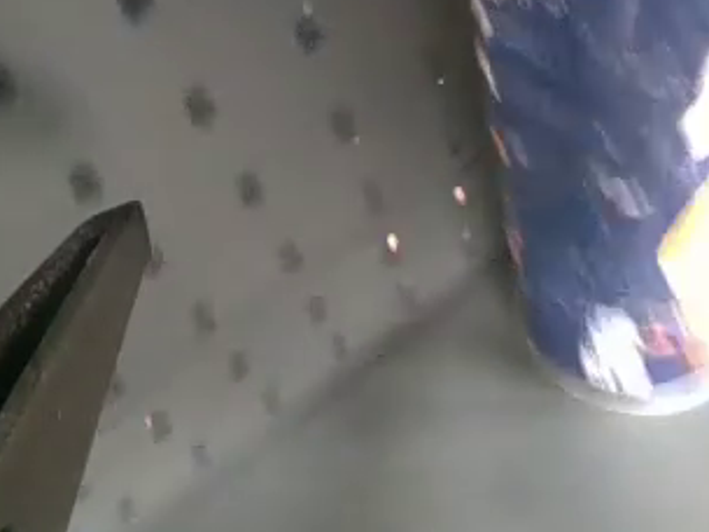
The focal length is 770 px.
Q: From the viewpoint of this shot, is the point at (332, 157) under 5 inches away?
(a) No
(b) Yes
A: (a)
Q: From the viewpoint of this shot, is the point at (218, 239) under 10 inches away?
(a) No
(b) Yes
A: (b)
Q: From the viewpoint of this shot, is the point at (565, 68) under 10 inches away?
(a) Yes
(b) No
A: (a)
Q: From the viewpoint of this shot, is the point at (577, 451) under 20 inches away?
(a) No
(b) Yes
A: (b)
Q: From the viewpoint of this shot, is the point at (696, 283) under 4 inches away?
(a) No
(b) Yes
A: (a)
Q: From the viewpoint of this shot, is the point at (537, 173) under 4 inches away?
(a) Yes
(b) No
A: (b)
